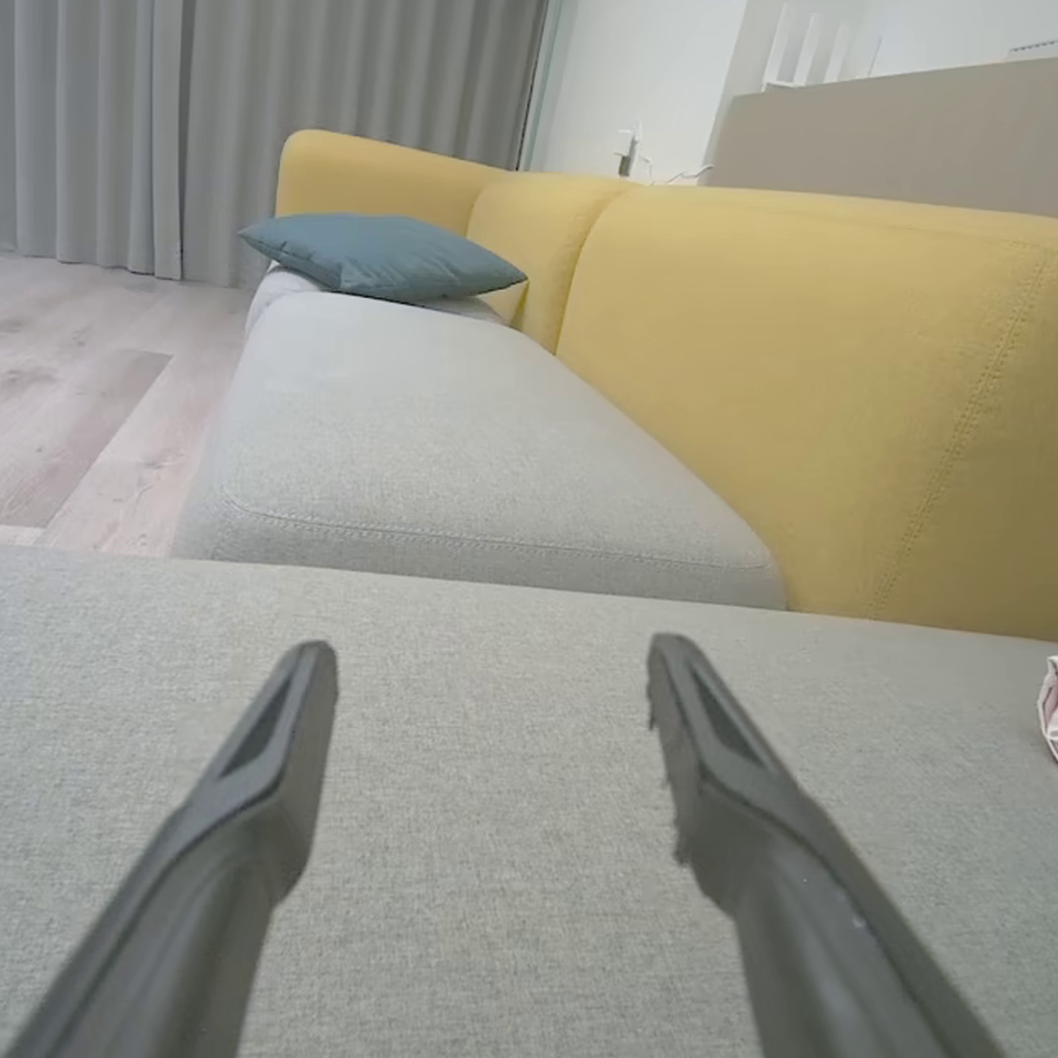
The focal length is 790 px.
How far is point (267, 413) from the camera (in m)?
0.799
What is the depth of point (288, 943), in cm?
23.9
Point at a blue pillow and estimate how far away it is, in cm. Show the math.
Pixel: (390, 258)
Opposite edges: (241, 236), (524, 276)
Span in the image = sqrt((524 - 241)**2 + (276 - 236)**2) = 286 px
Real span ~ 65.4 cm
Depth = focal length * real span / span in the image = 790 * 65.4 / 286 = 180.7 cm
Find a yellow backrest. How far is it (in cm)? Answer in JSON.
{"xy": [929, 376], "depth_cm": 67.4}
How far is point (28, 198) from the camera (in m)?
3.171
